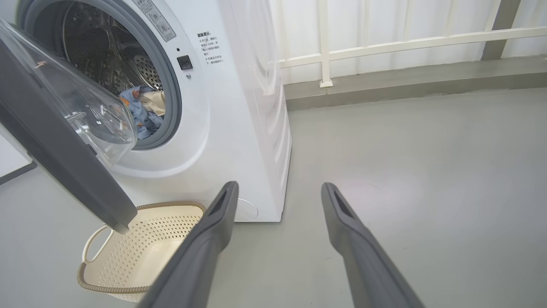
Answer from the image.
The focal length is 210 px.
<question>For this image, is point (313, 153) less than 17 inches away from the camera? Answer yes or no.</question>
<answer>no</answer>
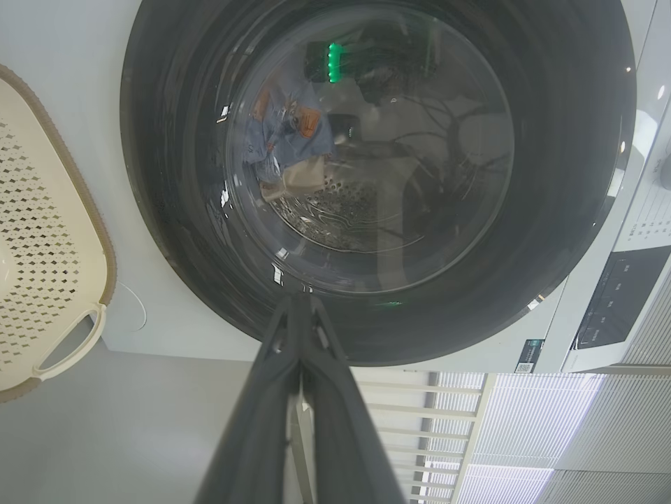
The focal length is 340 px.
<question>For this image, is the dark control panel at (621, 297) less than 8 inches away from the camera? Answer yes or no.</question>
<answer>no</answer>
